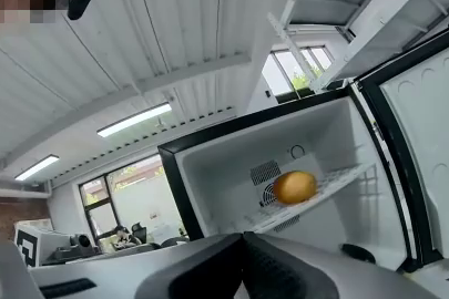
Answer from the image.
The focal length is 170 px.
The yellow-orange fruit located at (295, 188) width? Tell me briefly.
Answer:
Close to 3.2 inches.
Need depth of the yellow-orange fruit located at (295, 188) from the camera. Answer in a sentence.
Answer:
That's 11.2 inches.
